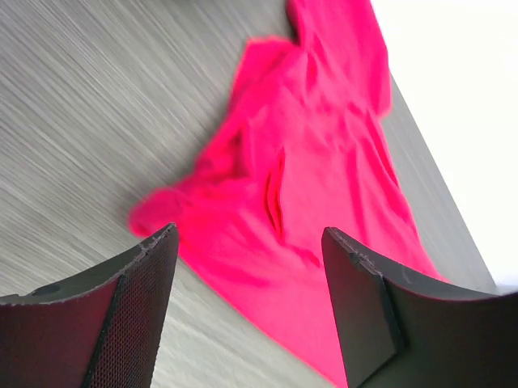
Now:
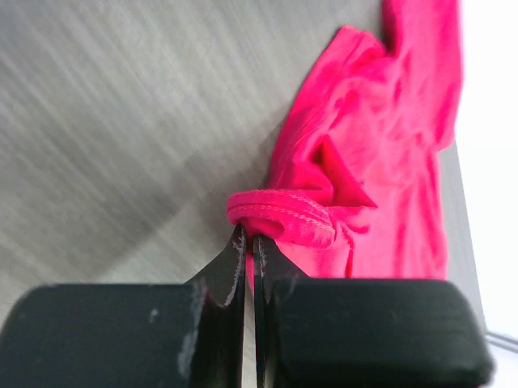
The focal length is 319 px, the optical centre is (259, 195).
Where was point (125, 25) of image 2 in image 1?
[81, 52]
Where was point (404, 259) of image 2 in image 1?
[364, 211]
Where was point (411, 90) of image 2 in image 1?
[337, 68]
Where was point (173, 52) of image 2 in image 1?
[119, 65]
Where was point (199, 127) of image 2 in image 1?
[147, 115]
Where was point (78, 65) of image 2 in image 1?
[53, 81]
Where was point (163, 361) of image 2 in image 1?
on the gripper
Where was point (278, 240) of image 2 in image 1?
moved
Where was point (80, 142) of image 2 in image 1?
[62, 131]
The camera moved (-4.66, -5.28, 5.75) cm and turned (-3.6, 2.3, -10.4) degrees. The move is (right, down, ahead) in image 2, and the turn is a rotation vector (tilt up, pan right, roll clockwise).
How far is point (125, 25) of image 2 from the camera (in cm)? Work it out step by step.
Match in image 1: (81, 52)
Lens distortion: small
Without the rotation = (81, 52) rotated by (3.6, -2.3, 10.4) degrees = (90, -9)
Disparity in x = 90 - 125 = -35 px
Pixels from centre = 90 - 259 = -169 px
Depth = (focal length * move right - pixels from centre * move ahead) / disparity = (319 * (-4.66) - (-169) * 5.75) / (-35) = (-1486.54 - (-971.75)) / (-35) = -514.79 / (-35) = 14.7 cm
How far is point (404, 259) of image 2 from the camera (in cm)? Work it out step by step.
Match in image 1: (364, 211)
Lens distortion: small
Without the rotation = (364, 211) rotated by (3.6, -2.3, 10.4) degrees = (347, 208)
Disparity in x = 347 - 404 = -57 px
Pixels from centre = 347 - 259 = 88 px
Depth = (focal length * move right - pixels from centre * move ahead) / disparity = (319 * (-4.66) - 88 * 5.75) / (-57) = (-1486.54 - 506) / (-57) = -1992.54 / (-57) = 35.0 cm
